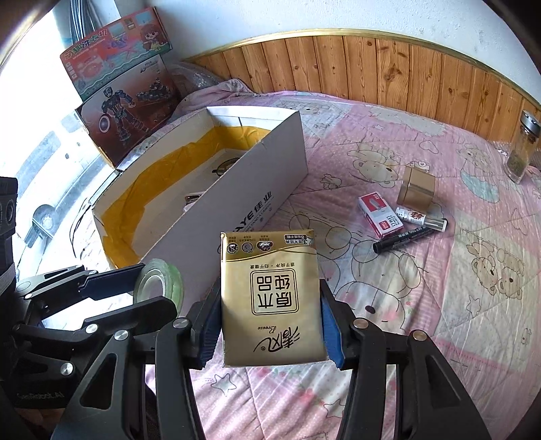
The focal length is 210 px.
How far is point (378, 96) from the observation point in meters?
0.457

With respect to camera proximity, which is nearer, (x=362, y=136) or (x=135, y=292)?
(x=135, y=292)

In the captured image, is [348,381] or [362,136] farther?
[362,136]

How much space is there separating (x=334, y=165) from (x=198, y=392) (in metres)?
0.409

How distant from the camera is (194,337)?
71mm

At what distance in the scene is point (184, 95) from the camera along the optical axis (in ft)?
2.457

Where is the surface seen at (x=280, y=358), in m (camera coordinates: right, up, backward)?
(0.005, -0.062, -0.087)

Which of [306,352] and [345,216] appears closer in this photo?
[306,352]

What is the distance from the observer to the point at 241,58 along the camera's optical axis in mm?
567

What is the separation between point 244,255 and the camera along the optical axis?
0.354ft

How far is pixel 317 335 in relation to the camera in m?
0.090

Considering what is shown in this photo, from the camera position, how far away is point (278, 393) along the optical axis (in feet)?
0.566

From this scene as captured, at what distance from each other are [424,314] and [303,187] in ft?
0.863

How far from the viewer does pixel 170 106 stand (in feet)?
2.480

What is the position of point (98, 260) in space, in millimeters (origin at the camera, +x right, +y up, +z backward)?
(-403, -73, -362)

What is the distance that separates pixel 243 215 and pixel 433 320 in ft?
0.884

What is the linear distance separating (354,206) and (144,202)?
375mm
